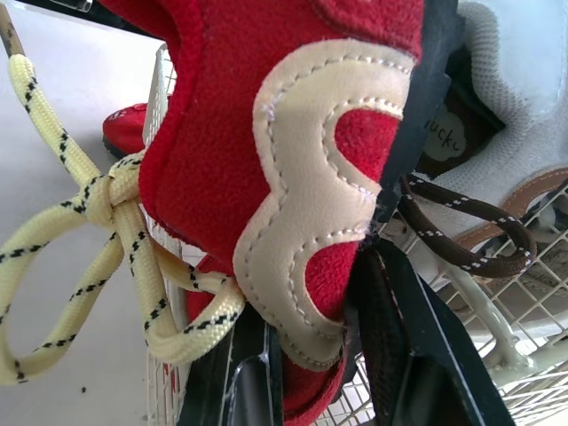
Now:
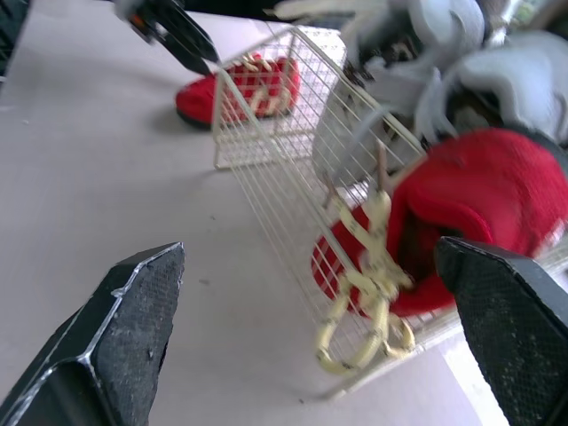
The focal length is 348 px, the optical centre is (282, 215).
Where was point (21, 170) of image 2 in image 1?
out of view
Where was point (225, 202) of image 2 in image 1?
hidden
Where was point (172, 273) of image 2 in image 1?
on the gripper
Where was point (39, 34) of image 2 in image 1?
out of view
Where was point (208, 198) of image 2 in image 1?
hidden
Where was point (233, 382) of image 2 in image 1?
out of view
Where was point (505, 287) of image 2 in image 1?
on the gripper
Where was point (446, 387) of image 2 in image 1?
out of view
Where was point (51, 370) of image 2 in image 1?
on the gripper
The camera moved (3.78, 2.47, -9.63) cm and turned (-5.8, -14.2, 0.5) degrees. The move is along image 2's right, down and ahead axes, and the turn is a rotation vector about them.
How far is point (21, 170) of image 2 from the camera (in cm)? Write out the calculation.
In image 1: out of view, so can't triangulate
Depth by eye ≈ 30.6 cm
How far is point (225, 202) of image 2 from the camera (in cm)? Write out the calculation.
In image 1: hidden, so can't triangulate
Depth by eye ≈ 32.9 cm
